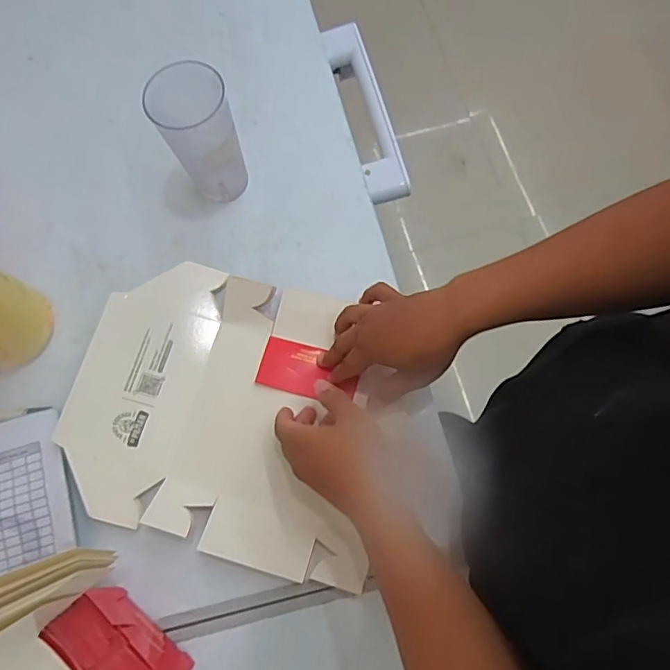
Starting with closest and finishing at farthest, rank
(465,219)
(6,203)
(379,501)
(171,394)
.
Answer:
(379,501)
(171,394)
(6,203)
(465,219)

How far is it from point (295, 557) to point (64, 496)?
0.804ft

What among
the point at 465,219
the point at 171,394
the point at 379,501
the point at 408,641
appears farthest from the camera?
the point at 465,219

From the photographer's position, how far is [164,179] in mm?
640

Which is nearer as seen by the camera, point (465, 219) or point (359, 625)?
point (359, 625)

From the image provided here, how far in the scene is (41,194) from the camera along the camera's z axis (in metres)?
0.656

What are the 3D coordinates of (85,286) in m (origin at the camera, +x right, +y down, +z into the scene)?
(-0.298, -0.058, 0.614)

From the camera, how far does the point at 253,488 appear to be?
534mm

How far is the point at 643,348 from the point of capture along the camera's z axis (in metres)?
0.354

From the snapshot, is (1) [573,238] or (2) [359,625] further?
(2) [359,625]

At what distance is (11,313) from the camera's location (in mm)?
539

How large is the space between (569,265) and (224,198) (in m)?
0.408

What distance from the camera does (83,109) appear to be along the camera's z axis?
2.288ft

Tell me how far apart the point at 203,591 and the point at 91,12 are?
0.779 m

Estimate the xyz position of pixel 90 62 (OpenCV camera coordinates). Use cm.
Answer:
(-34.1, -38.1, 71.8)

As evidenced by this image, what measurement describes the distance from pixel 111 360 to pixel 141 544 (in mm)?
193

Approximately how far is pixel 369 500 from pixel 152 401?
263 millimetres

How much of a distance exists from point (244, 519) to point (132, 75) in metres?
0.591

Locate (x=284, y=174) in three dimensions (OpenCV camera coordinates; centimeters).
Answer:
(-6.5, -20.4, 65.4)

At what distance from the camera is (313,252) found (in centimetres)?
62.0

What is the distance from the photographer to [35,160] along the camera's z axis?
0.685m

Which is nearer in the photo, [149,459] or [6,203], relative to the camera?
[149,459]

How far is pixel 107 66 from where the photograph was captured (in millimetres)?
708
